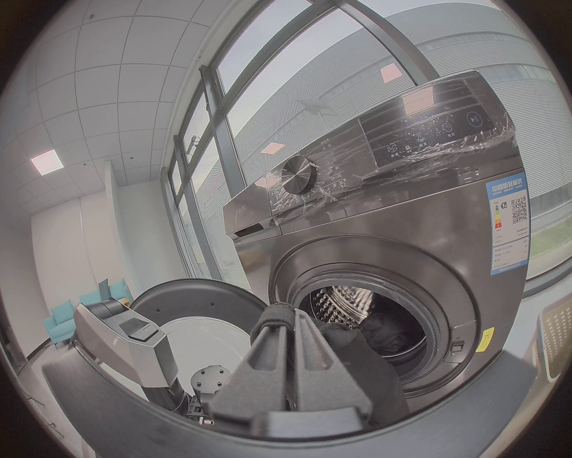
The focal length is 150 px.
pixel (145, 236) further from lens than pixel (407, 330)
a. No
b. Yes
b.
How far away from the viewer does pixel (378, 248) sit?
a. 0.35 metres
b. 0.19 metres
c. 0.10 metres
b.
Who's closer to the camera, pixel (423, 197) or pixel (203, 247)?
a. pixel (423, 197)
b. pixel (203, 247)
a.
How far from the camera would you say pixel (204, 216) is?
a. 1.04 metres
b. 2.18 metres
b.
